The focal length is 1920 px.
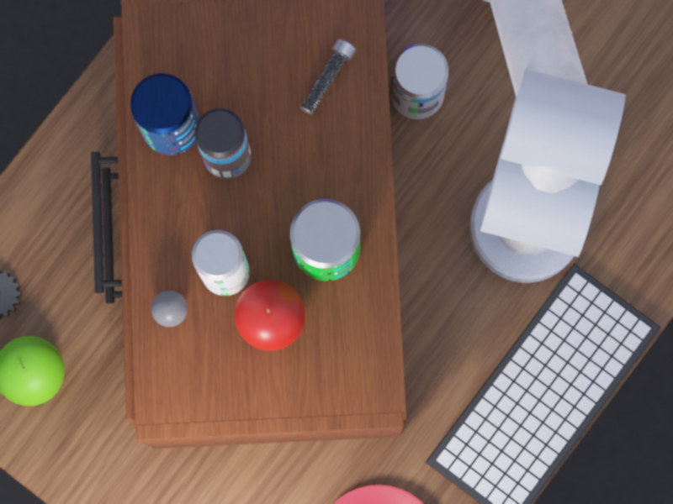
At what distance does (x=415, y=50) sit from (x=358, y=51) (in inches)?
4.30

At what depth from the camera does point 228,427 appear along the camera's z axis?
2108mm

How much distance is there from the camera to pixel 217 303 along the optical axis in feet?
6.984

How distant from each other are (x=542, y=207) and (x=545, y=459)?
0.350m

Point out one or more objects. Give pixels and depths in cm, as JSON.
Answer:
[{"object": "can", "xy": [419, 81], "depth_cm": 225.0}]

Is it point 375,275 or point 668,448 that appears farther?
point 668,448

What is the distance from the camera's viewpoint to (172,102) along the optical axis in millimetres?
2038

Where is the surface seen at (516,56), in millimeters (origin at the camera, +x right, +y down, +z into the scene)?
(201, -218, 2140)

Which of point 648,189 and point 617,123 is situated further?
point 648,189

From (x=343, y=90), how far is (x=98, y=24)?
1154 mm

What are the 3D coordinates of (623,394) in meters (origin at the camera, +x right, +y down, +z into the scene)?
(0.467, 0.232, 3.124)

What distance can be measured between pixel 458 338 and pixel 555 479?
0.847 meters

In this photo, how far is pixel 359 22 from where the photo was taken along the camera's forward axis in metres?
2.175

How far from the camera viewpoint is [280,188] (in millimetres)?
2147

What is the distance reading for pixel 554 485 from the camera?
3103 mm

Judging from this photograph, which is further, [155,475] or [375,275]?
[155,475]

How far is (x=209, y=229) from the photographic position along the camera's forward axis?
84.30 inches

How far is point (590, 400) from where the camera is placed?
2.297 m
